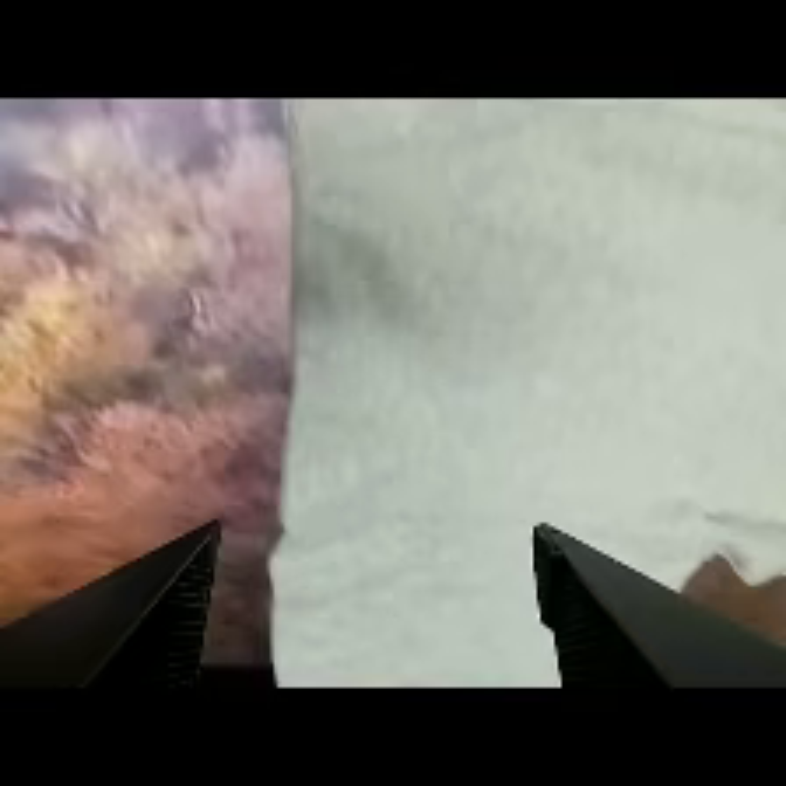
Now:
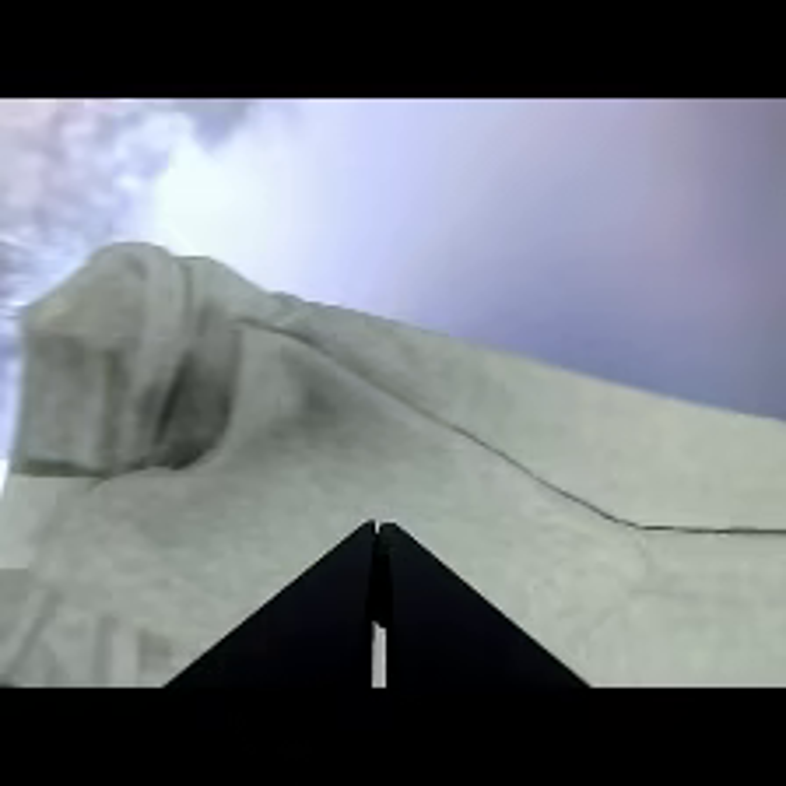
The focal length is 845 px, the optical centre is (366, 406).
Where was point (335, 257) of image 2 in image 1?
out of view
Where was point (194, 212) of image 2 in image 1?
out of view
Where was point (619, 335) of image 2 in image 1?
out of view
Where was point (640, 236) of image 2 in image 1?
out of view
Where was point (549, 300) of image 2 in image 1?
out of view
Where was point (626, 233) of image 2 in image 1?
out of view
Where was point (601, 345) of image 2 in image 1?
out of view
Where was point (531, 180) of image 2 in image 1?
out of view
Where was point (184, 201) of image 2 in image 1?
out of view
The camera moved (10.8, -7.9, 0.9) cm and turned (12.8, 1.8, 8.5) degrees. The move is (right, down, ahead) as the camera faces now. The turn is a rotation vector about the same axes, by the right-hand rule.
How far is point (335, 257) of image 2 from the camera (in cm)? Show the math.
Match in image 1: out of view, so can't triangulate
Depth ≈ 30.7 cm
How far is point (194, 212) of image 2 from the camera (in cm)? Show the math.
Match in image 1: out of view, so can't triangulate
Depth ≈ 28.2 cm
